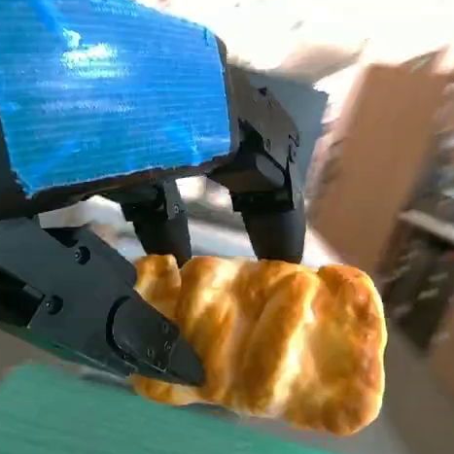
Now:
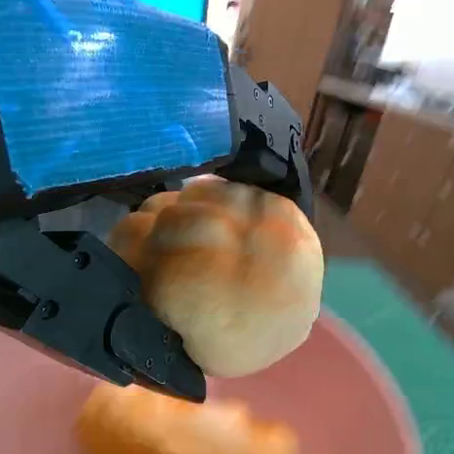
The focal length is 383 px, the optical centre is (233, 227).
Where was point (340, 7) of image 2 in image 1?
[428, 145]
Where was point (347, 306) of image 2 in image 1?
out of view
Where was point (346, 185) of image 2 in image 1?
[425, 322]
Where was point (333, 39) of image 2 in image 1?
[419, 173]
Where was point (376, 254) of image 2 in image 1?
out of view
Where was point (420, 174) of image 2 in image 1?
out of view
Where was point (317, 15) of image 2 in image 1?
[404, 150]
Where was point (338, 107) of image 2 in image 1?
[421, 239]
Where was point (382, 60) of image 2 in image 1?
out of view
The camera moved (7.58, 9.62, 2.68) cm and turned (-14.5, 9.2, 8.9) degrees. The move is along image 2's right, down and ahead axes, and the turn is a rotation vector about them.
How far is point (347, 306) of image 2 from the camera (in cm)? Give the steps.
Same point in image 1: out of view, so can't triangulate
Depth ≈ 42.0 cm
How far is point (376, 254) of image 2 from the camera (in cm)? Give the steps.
Same point in image 1: out of view, so can't triangulate
Depth ≈ 216.4 cm
